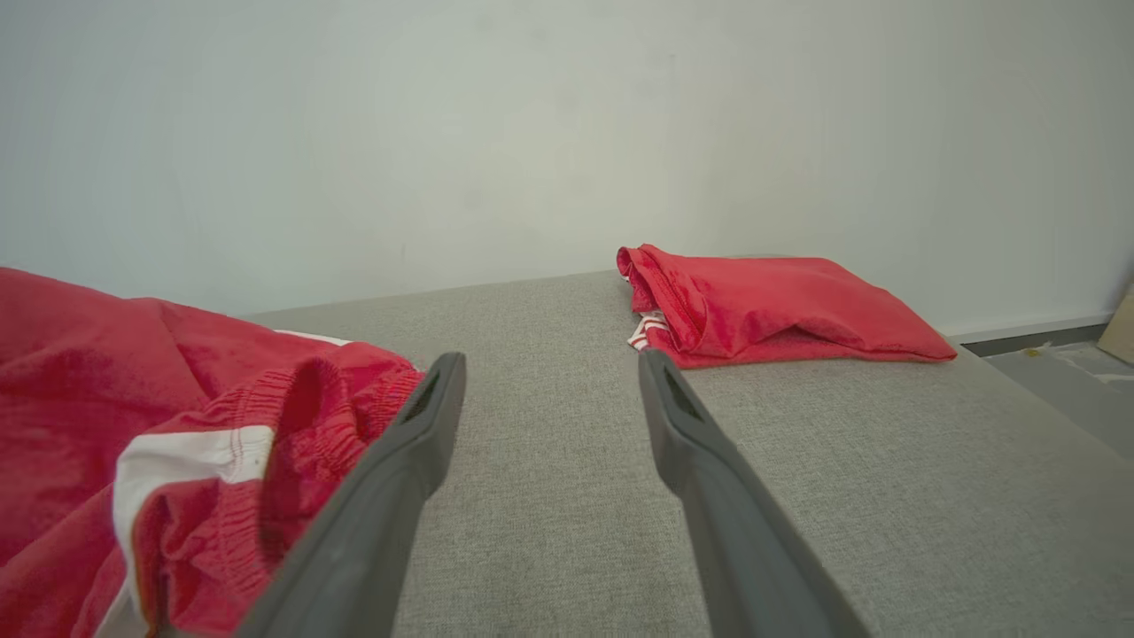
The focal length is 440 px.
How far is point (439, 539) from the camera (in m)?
0.201
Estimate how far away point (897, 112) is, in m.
0.573
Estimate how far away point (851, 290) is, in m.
0.329
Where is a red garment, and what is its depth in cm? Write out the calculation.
Position in the image: (754, 311)
Opposite edges: (632, 303), (930, 327)
Size in the image = √((930 - 632)² + (327 - 303)²) = 299 px
Physical size ≈ 21.2 cm
Depth = focal length × physical size / size in the image = 440 × 21.2 / 299 = 31.2 cm
